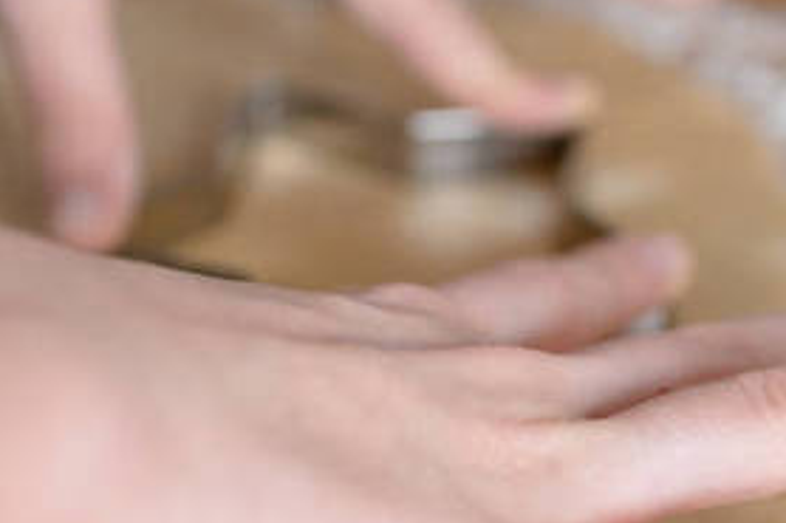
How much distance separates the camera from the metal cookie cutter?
around 22.7 inches
